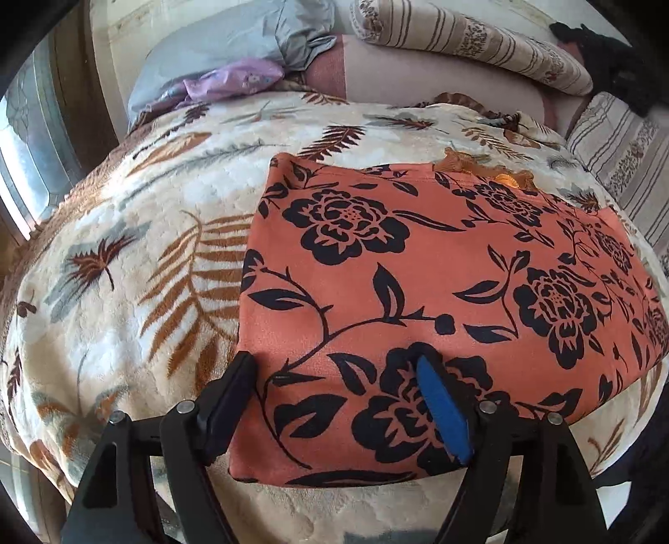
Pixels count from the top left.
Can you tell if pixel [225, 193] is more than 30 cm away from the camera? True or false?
false
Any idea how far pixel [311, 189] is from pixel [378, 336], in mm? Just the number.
126
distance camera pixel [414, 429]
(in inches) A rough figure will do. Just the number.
3
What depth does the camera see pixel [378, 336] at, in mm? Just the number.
112
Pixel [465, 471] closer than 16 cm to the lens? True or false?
true
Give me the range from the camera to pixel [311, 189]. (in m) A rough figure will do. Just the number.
0.18
